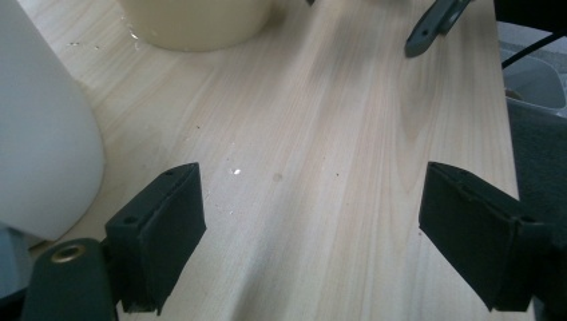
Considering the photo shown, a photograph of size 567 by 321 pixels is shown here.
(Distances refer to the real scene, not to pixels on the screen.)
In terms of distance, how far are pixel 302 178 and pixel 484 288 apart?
123mm

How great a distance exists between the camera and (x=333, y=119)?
0.687 feet

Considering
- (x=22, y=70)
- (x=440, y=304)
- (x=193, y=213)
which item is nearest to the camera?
(x=193, y=213)

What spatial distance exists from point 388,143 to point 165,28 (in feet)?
0.621

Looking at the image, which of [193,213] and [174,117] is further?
[174,117]

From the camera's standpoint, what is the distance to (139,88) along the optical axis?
214mm

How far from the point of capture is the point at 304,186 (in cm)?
18.0

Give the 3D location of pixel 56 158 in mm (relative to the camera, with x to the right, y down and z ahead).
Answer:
(-104, -1, 132)

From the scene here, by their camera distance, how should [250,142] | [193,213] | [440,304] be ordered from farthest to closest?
[250,142] → [440,304] → [193,213]

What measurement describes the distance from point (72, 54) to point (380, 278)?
0.276 m

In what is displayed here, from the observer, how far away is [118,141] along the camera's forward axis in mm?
190

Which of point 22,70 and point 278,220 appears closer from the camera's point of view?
point 22,70

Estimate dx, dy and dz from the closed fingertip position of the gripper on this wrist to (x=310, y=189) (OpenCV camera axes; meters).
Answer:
(0.007, 0.011, 0.067)

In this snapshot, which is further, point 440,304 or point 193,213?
point 440,304

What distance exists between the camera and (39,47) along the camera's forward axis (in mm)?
132

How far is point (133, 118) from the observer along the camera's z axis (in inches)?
7.87

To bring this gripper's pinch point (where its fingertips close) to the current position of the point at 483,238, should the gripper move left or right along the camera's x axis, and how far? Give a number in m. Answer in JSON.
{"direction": "right", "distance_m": 0.035}

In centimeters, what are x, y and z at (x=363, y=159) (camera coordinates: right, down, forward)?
(5.4, 0.0, 19.3)

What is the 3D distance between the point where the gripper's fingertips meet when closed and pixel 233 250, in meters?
0.072

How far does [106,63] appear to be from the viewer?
0.227m

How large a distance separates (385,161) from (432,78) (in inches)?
3.90

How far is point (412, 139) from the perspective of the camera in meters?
0.204

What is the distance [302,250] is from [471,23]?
0.925ft

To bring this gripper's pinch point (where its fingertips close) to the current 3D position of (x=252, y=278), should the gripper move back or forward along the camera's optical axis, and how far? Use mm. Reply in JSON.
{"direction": "forward", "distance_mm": 38}

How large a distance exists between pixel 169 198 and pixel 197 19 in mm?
192

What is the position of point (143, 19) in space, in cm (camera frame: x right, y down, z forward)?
(-10.7, -10.9, 22.2)

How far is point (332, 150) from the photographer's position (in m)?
0.195
